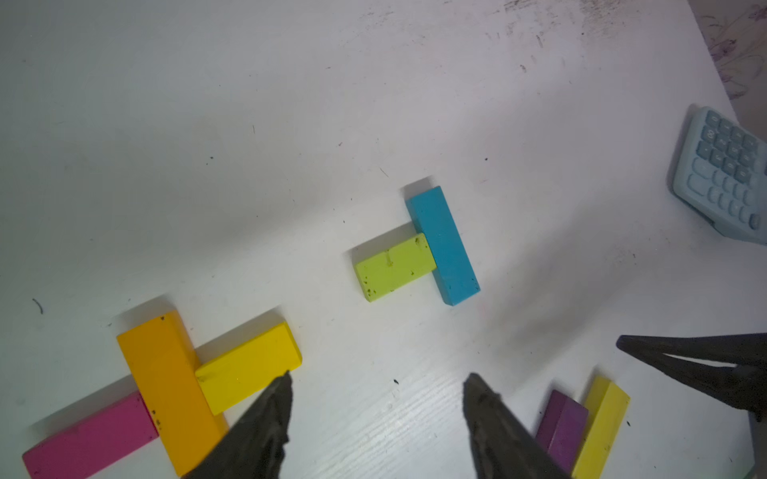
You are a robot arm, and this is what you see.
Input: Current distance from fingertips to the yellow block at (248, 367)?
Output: Around 124 mm
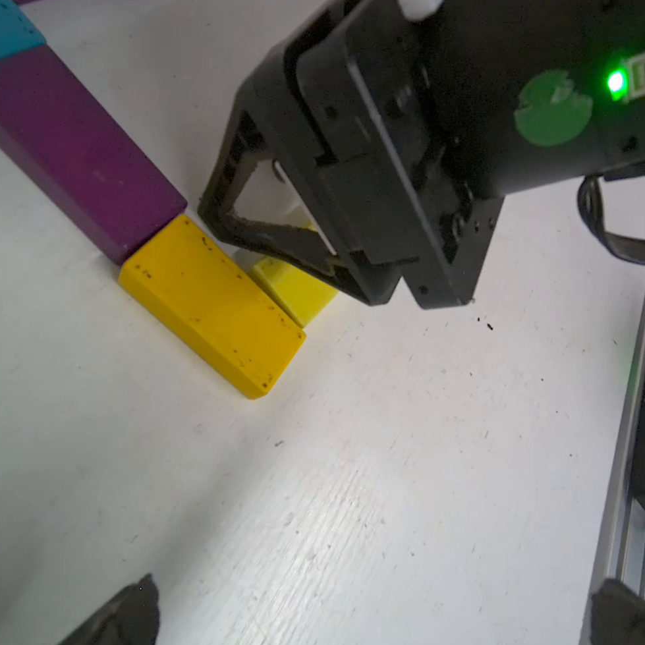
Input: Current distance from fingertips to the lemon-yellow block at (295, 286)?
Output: Around 112 mm
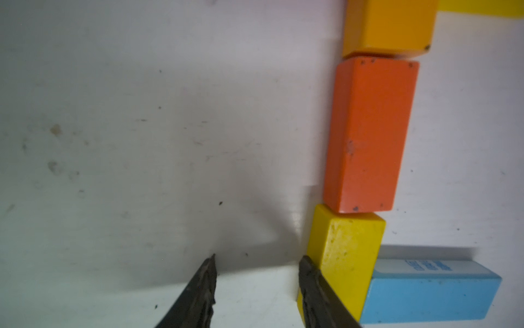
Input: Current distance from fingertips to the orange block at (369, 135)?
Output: Around 78 mm
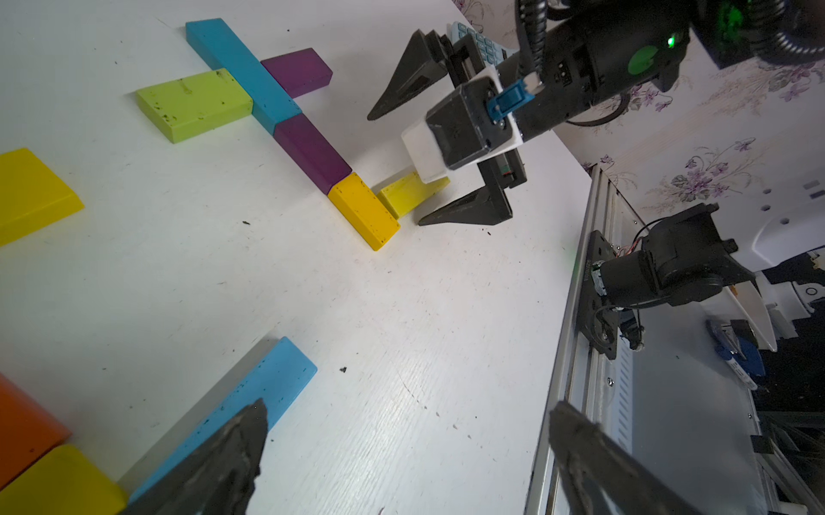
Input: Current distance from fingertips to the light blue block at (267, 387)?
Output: Around 103 mm
